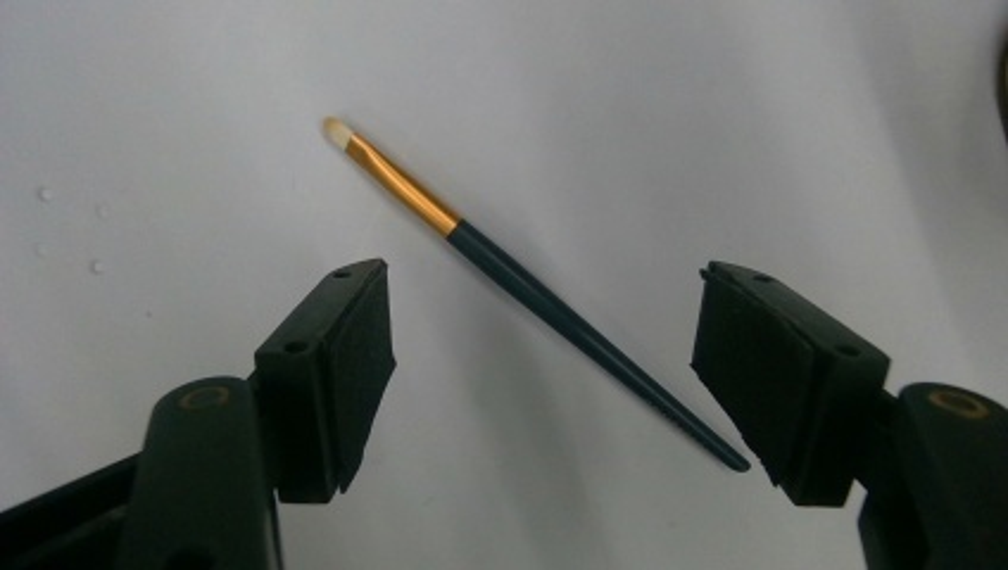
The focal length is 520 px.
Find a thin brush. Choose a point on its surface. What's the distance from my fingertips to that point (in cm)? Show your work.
Where the fingertips would meet: pixel (544, 314), depth ≈ 11.2 cm
Thin brush: pixel (524, 288), depth ≈ 13.9 cm
Forward = object depth - fingertip depth = 13.9 - 11.2 = 2.7 cm
Right of the fingertips ≈ -0.3 cm
Down from the fingertips ≈ -0.5 cm
Total distance = √(forward² + right² + down²) = √(2.7² + (-0.3)² + (-0.5)²) = 2.8 cm
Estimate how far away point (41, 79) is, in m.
0.130
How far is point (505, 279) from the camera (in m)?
0.138
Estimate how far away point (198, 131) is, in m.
0.134
